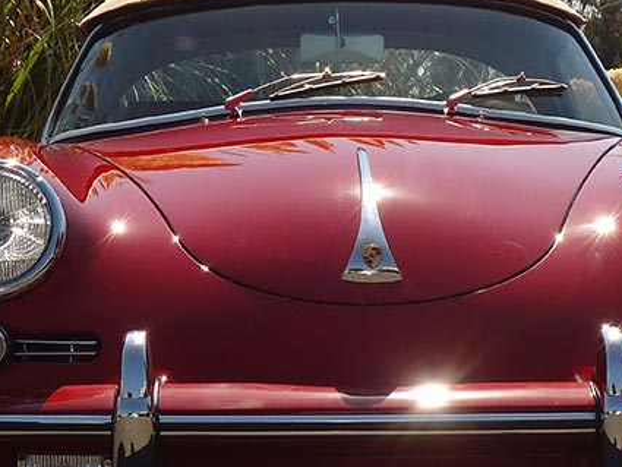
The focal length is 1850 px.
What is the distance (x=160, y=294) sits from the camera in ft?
10.9

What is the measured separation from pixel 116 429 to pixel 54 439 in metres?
0.13

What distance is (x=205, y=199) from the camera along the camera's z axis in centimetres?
349

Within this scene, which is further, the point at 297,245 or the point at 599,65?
the point at 599,65

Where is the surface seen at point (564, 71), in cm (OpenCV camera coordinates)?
(62, -40, 450)

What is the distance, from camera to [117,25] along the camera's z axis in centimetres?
465

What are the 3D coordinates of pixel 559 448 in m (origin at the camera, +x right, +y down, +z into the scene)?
(0.43, 0.37, 3.21)

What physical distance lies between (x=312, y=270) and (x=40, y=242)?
1.65ft

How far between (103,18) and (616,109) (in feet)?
4.29

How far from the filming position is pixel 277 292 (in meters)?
3.32

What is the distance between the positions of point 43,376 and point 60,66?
2.17 meters

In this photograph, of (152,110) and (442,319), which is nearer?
(442,319)

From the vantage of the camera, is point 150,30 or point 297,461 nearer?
point 297,461

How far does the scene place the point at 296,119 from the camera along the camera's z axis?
4030mm

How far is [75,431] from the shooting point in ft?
10.5

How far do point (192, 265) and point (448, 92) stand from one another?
145 centimetres

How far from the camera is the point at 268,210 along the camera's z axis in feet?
11.3

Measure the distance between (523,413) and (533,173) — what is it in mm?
647

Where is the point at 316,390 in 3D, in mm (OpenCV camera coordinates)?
(10, 273, 3218)

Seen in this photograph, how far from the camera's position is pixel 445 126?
3.99 metres

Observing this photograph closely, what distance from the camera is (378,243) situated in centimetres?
333
